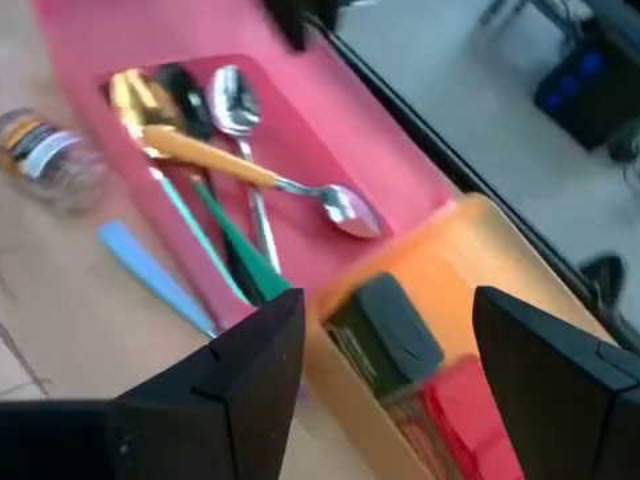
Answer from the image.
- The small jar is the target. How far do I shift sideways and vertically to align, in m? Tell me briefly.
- The move is 0.183 m to the left and 0.012 m up.
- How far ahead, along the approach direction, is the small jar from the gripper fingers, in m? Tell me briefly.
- Around 0.143 m to go.
